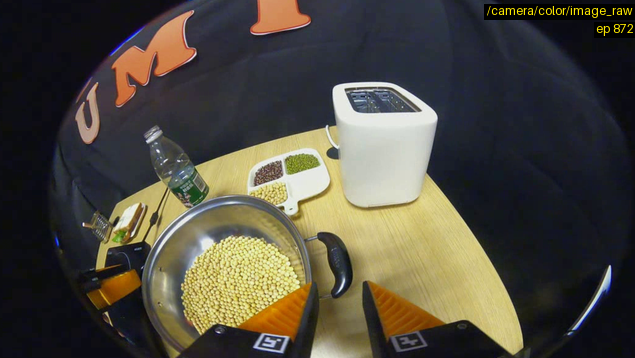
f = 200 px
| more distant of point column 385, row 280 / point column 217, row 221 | point column 217, row 221 |
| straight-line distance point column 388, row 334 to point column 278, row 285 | 18.0 cm |
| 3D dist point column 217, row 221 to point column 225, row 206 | 3.6 cm |
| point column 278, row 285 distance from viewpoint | 20.9 cm |
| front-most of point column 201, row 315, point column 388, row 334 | point column 388, row 334 |
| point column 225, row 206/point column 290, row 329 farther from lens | point column 225, row 206 |
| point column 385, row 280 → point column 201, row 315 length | 26.3 cm |
